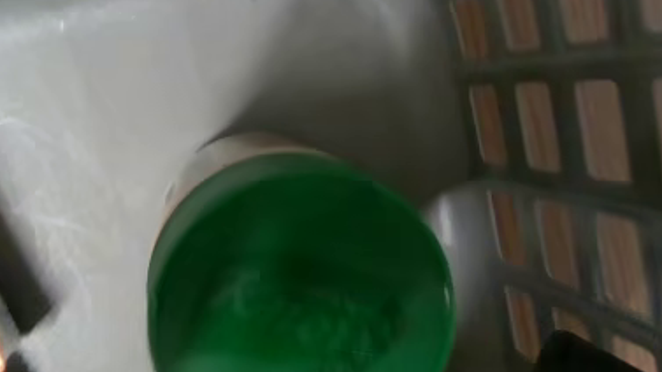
What distance is there between the point at (373, 204) and the point at (559, 239) in cm?
=> Approximately 8.8 centimeters.
Which has the lower depth value, the point at (503, 28) or the point at (373, 204)?
=> The point at (373, 204).
What distance is the point at (35, 25) from the camera at in cm?
=> Approximately 16.8 centimeters.
distance camera the point at (167, 153)
[cm]
=> Approximately 18.6 centimeters.
